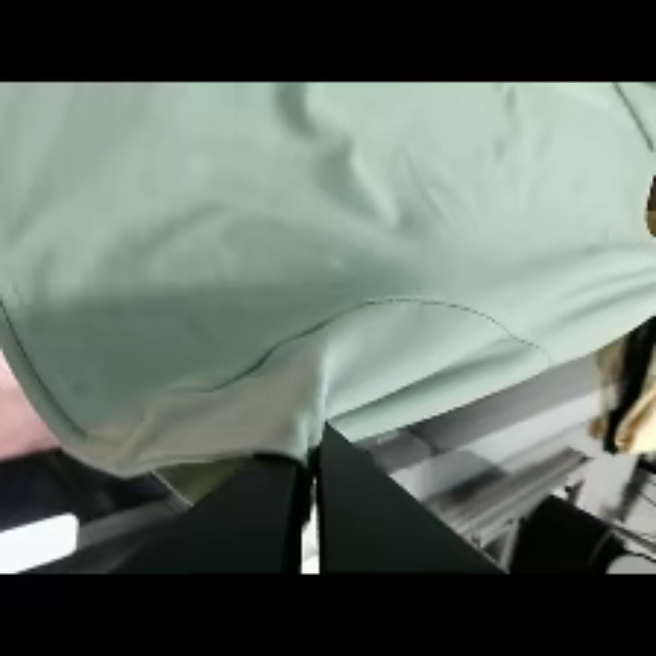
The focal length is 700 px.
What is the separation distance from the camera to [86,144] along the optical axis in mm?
253

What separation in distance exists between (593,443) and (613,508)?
335 millimetres

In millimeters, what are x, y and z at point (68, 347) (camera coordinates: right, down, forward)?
(-88, 3, 262)

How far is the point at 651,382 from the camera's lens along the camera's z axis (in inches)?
37.36

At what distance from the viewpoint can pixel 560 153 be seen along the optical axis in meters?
0.497

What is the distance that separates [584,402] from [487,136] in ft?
1.492

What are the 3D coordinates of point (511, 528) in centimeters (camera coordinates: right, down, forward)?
(20.4, 18.8, 69.8)

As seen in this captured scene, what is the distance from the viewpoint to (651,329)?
89.3 centimetres

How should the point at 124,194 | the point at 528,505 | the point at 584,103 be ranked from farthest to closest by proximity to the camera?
the point at 528,505
the point at 584,103
the point at 124,194

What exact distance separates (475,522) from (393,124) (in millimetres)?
408

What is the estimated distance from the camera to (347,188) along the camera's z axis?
0.347 m

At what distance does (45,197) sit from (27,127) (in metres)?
0.025

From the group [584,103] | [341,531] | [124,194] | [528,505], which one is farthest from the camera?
[528,505]

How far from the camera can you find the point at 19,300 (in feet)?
0.827

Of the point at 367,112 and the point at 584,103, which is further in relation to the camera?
the point at 584,103

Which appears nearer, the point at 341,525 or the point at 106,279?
the point at 341,525

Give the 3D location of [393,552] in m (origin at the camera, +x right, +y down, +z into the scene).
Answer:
(0.014, 0.033, 0.108)

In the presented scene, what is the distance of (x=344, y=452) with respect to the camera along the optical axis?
0.477 feet

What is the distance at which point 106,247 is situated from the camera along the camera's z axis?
0.272 meters

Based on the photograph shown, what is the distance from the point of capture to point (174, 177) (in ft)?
0.939

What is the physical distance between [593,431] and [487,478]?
287mm

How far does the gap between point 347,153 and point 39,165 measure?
0.496 ft

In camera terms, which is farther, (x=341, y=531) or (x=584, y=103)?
(x=584, y=103)
